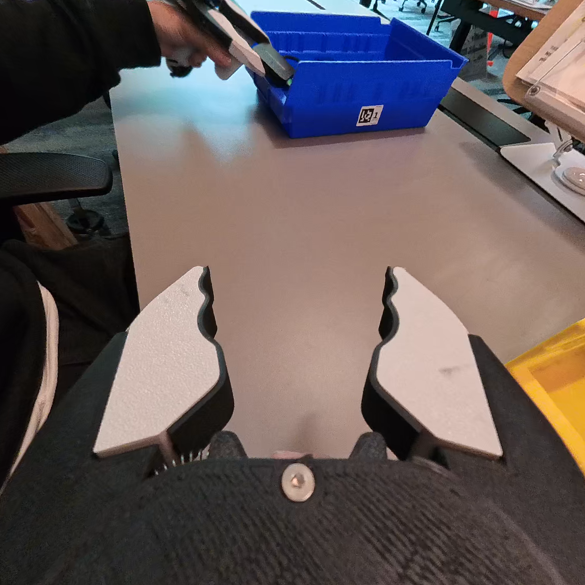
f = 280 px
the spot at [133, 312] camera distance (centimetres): 33
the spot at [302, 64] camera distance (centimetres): 34
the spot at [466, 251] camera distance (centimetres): 33
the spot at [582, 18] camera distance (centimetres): 34
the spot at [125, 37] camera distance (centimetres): 35
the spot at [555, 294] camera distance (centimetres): 31
